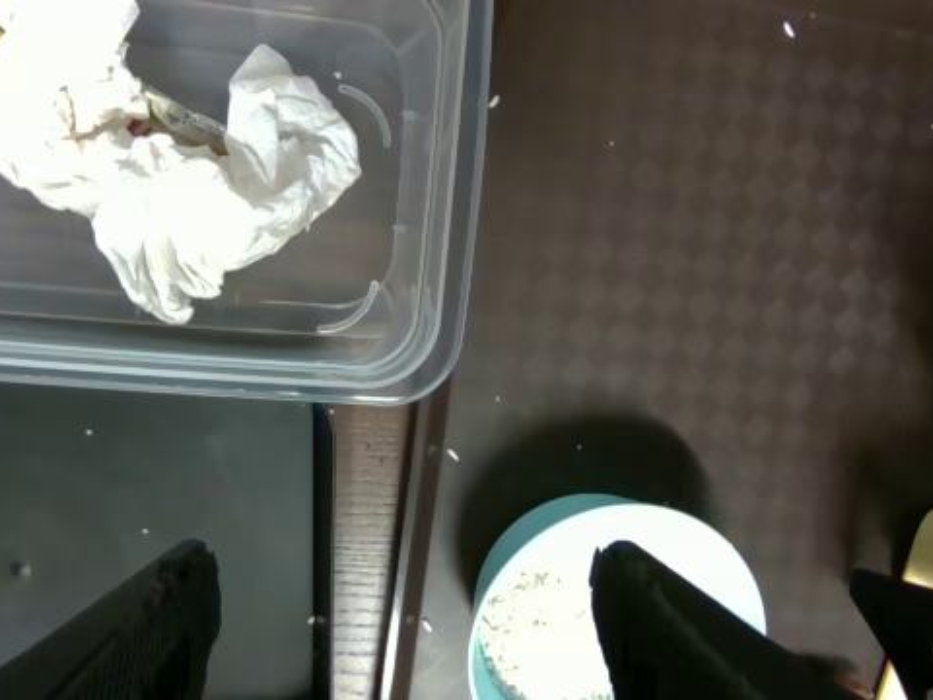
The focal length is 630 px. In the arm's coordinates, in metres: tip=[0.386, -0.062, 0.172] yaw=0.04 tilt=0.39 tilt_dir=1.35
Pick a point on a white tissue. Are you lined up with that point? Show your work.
White tissue: pixel (193, 210)
Going straight down, the gripper lands at: (358, 395)
Error right in the image ≈ -0.053 m
Error up in the image ≈ 0.068 m
Image right, in the arm's axes = (cos(yaw), sin(yaw)) = (cos(0.04), sin(0.04)) = (0.999, 0.040)
Image up, in the arm's axes = (-sin(yaw), cos(yaw)) = (-0.040, 0.999)
Move = error right · image right + error up · image up = -0.053 · (0.999, 0.040) + 0.068 · (-0.040, 0.999) = (-0.056, 0.066) m
Target = tip + move = (0.386, -0.062) + (-0.056, 0.066) = (0.330, 0.004) m
Length of the move = √((-0.056)² + 0.066²) = 0.087 m
Lined up (within 0.02 m)? 0.087 ≥ 0.02, so no
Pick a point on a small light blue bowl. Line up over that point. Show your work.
Small light blue bowl: pixel (702, 562)
Going straight down, the gripper lands at: (358, 395)
Error right in the image ≈ 0.135 m
Error up in the image ≈ -0.061 m
Image right, in the arm's axes = (cos(yaw), sin(yaw)) = (cos(0.04), sin(0.04)) = (0.999, 0.040)
Image up, in the arm's axes = (-sin(yaw), cos(yaw)) = (-0.040, 0.999)
Move = error right · image right + error up · image up = 0.135 · (0.999, 0.040) + (-0.061) · (-0.040, 0.999) = (0.137, -0.056) m
Target = tip + move = (0.386, -0.062) + (0.137, -0.056) = (0.523, -0.118) m
Length of the move = √(0.137² + (-0.056)²) = 0.148 m
Lined up before moving (within 0.02 m)? 0.148 ≥ 0.02, so no
